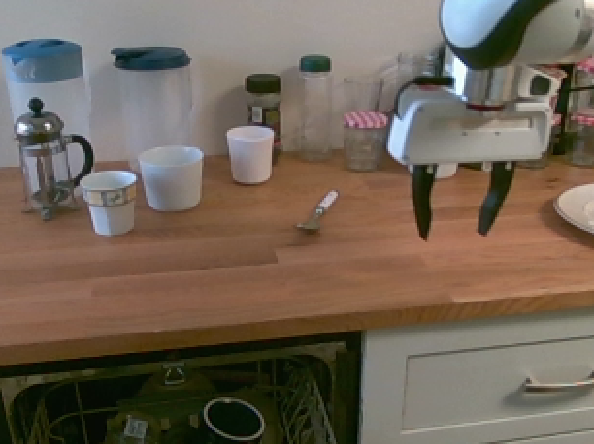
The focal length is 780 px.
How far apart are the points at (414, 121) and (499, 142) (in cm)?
11.9
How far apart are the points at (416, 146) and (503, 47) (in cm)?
18.5
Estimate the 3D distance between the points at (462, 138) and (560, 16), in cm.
19.5
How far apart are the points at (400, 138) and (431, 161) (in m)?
0.050
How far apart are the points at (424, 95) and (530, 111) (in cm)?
13.5
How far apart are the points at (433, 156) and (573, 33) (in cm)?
20.3
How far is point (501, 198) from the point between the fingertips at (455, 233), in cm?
6.9
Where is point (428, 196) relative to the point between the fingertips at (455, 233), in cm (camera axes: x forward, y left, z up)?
-4.9, 4.2, 4.2
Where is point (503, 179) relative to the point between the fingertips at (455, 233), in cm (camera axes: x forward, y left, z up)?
-2.1, -5.4, 6.5
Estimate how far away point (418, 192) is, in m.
0.916
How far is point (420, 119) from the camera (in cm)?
85.2
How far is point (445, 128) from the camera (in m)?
0.870
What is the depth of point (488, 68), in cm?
72.7
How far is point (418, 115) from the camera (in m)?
0.849
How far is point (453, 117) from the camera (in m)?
0.869
